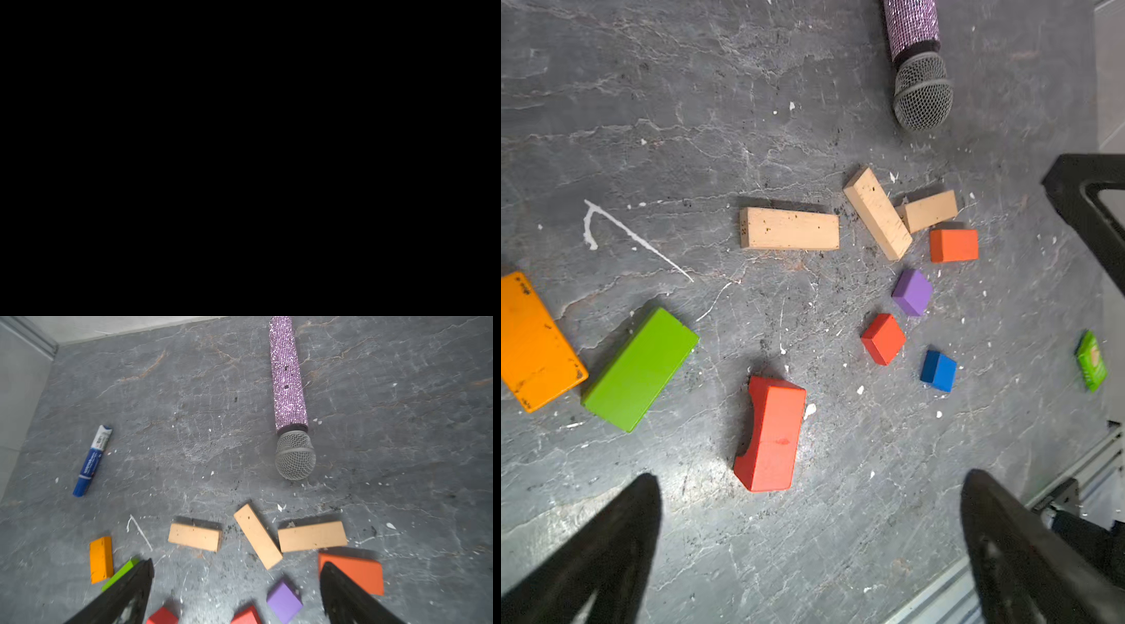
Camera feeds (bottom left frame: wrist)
- In image space from the wrist cam, does the gripper go up or down toward the orange-red block at (355, 573)? Answer in a sentence.
- To line up on the orange-red block at (355, 573), the camera view shows the gripper should go down.
- The distance from the gripper fingertips to the blue marker at (91, 461) is what? Reply in plain English.
- Straight-line range from the fingertips to the blue marker at (91, 461): 35.0 centimeters.
- I'm the arm. In my wrist camera, how far is the glittery purple microphone at (289, 383) above or below where I'm pointing? Answer in a sentence.
- In the wrist view, the vertical jog that puts the tool tip in line with the glittery purple microphone at (289, 383) is 8.1 centimeters up.
- Is the orange-red block at (355, 573) still farther away than 2 centimeters along the line the tool tip is pointing? Reply YES or NO.
- YES
